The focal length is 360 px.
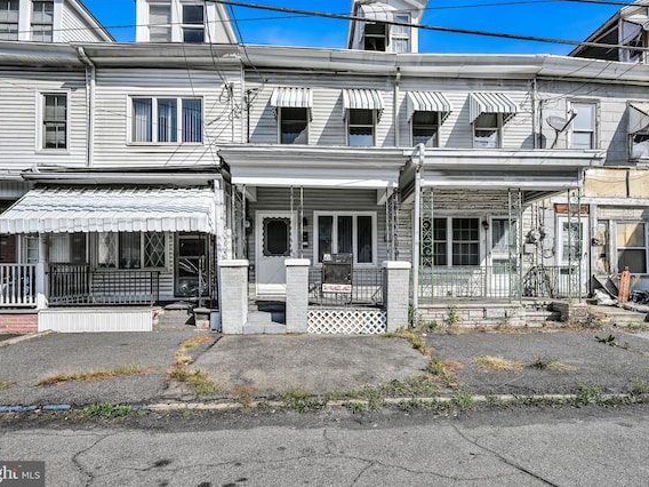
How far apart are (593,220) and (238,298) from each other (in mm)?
10984

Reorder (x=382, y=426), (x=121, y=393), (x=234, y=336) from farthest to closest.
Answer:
1. (x=234, y=336)
2. (x=121, y=393)
3. (x=382, y=426)

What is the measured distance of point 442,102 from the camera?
10651 millimetres

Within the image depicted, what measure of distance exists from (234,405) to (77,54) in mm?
10937

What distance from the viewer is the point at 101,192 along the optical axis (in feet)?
30.2

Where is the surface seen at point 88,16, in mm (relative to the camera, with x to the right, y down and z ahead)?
(-7588, -7311, 11837)

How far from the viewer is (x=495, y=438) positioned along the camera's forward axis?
3.73 metres

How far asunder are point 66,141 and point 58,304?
4.75 meters

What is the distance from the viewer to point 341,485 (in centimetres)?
296

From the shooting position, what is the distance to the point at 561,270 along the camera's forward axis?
36.1 feet

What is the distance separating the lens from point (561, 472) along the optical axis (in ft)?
10.2

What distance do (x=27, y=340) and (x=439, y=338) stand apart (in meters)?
8.82

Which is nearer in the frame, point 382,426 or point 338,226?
point 382,426

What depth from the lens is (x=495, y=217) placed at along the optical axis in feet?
36.5

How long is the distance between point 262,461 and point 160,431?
134cm

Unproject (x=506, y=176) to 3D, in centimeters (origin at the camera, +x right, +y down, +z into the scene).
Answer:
(448, -164, 881)

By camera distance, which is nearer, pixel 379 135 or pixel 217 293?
pixel 217 293

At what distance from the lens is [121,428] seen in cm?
402

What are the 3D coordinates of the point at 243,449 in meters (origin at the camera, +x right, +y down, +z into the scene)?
(-0.78, 1.99, 3.53)

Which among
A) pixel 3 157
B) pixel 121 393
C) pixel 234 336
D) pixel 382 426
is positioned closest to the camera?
pixel 382 426

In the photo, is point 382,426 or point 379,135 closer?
point 382,426

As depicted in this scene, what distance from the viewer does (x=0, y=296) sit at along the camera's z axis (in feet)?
28.9

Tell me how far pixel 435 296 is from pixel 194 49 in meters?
9.66
